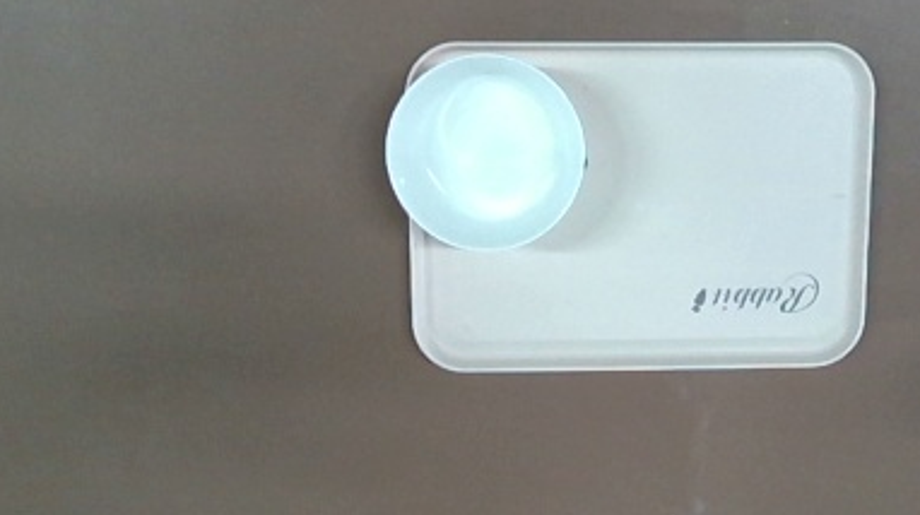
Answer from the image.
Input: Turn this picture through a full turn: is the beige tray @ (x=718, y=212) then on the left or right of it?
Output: right
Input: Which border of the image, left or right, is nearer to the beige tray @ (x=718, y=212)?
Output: right
